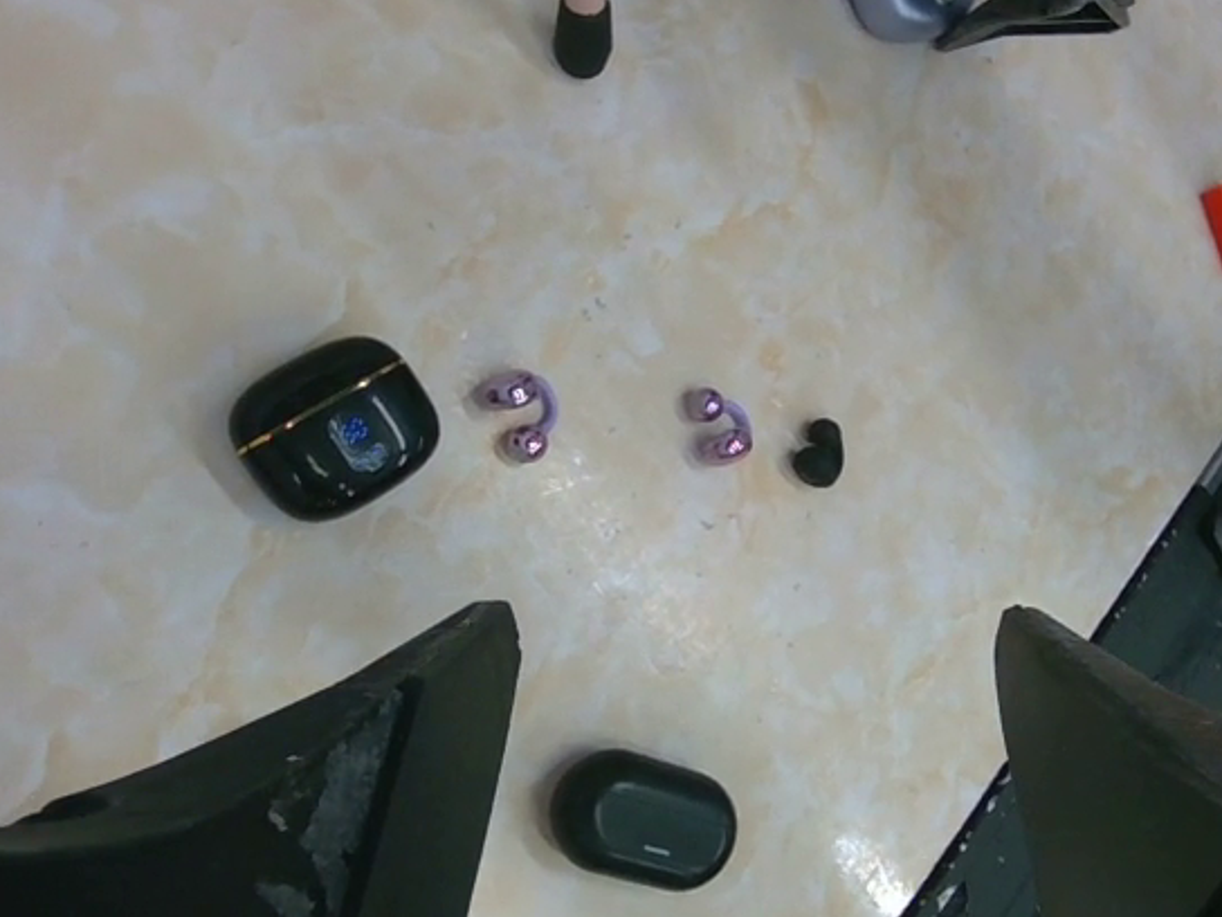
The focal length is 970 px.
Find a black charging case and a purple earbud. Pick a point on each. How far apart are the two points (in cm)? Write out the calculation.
Black charging case: at (331, 423), depth ≈ 26.8 cm
Purple earbud: at (722, 446), depth ≈ 35.2 cm
Offset across the image ≈ 10.6 cm
Depth offset = 35.2 - 26.8 = 8.4 cm
Straight-line distance = √(offset across the image² + depth offset²) = √(10.6² + 8.4²) = 13.5 cm
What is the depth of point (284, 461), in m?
0.263
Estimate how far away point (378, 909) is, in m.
0.097
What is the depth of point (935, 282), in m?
0.433
